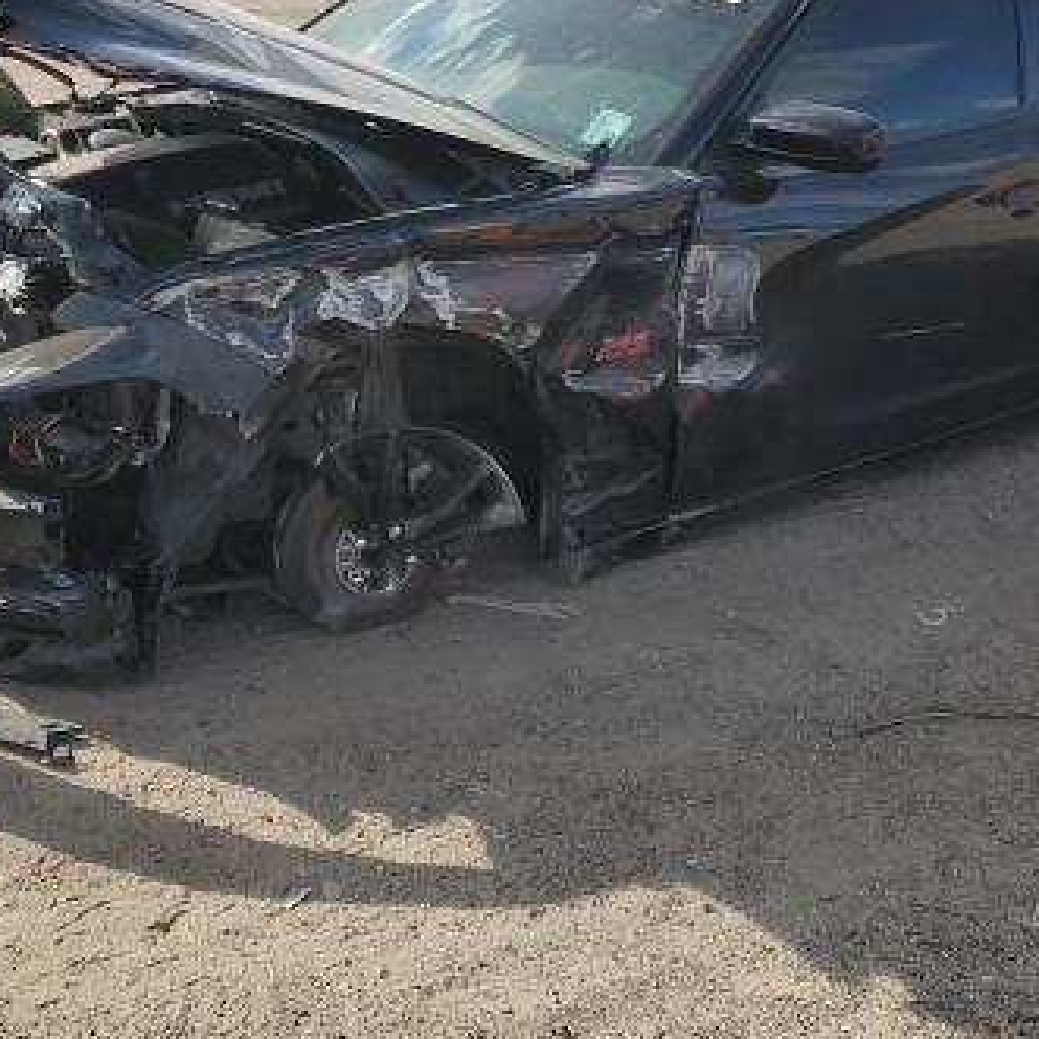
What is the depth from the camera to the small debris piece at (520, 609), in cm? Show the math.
Opposite edges: (446, 600), (576, 613)
True size parallel to the image plane ≈ 31.4 cm
Apparent size = √((576 - 446)² + (613 - 600)²) = 131 px
Focal length ≈ 1660 px
Distance = focal length · true size / apparent size = 1660 · 31.4 / 131 = 397.9 cm
